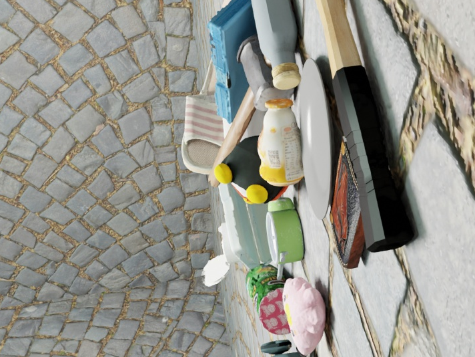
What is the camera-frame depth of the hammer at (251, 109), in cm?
93.0
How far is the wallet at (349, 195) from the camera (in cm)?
58.2
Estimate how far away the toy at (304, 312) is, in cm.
80.1
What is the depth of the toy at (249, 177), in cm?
88.7
